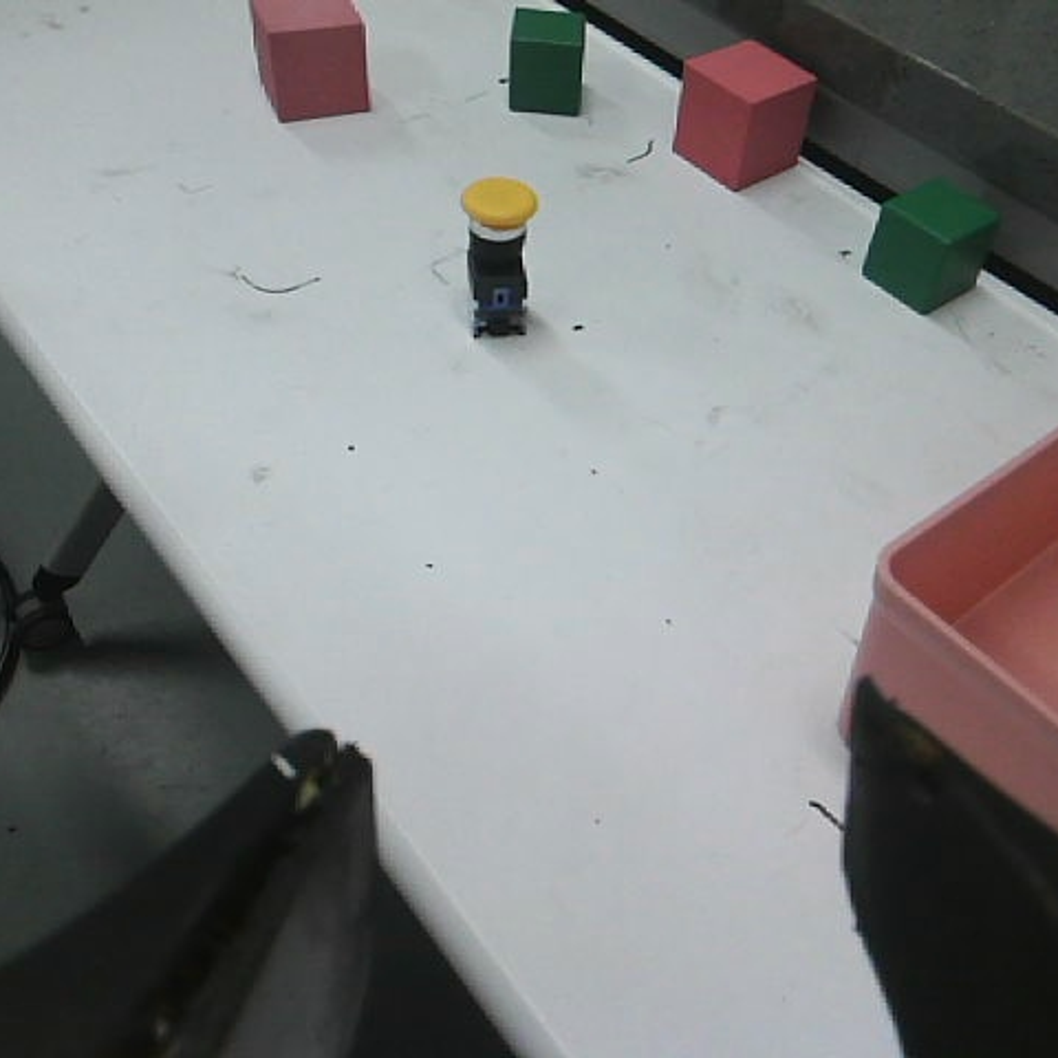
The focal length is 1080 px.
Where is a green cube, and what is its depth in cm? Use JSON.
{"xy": [933, 232], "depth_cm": 59.6}
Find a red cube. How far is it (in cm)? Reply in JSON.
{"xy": [743, 111], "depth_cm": 65.6}
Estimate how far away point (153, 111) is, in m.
0.701
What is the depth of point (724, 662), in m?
0.462
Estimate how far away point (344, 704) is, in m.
0.435
